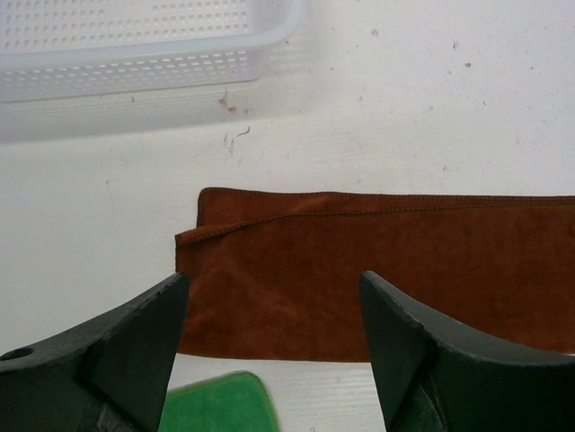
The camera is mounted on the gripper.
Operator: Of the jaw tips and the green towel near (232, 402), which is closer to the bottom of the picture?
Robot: the green towel near (232, 402)
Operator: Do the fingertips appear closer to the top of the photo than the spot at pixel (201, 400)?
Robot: yes
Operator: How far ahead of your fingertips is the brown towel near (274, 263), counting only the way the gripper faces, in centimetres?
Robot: around 10.5 centimetres
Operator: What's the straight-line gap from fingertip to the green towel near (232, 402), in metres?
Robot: around 0.208 metres
